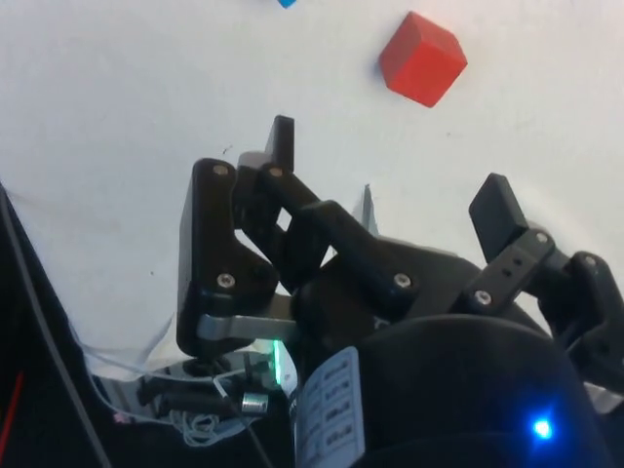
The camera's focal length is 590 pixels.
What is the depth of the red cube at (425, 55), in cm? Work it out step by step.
True size ≈ 6.6 cm
Edges: (401, 93), (443, 29)
Size in pixels = sqrt((443 - 401)^2 + (93 - 29)^2) = 77 px
Distance = focal length * true size / size in pixels = 590 * 6.6 / 77 = 50.6 cm
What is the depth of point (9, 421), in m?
1.04
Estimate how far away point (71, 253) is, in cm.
70.0
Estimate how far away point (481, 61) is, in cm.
54.7
